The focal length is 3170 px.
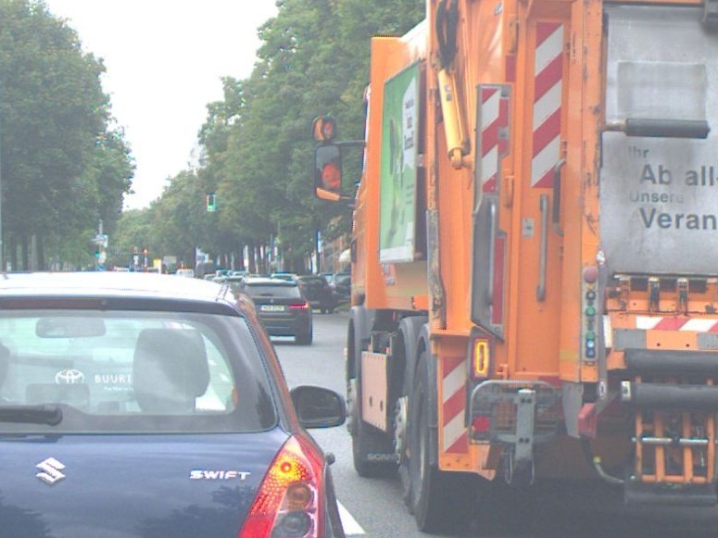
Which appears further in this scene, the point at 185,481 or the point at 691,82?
the point at 691,82

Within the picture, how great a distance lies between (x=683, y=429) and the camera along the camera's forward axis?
49.8 ft

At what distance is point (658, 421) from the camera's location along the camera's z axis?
15.8 metres

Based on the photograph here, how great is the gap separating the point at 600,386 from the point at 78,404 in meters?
7.07

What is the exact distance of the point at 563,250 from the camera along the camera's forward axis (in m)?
15.8

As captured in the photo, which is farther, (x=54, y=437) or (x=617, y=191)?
(x=617, y=191)

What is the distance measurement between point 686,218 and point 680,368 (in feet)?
2.51

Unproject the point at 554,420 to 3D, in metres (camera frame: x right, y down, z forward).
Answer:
(0.96, 0.74, 15.61)

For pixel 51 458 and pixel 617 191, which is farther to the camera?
pixel 617 191

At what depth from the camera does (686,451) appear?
15105 mm

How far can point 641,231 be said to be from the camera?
15107 mm

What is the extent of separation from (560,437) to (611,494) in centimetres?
200

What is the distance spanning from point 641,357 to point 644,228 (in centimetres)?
67

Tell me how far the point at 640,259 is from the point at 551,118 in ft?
3.45

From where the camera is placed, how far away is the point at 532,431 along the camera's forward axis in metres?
15.8

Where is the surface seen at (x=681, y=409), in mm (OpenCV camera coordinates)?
(1544, 673, 15304)

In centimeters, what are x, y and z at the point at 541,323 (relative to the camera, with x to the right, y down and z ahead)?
(91, 27, 1585)

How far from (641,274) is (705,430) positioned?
869 mm

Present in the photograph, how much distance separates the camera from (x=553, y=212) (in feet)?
51.9

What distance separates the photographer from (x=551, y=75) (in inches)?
621

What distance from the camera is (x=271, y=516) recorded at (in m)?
8.67
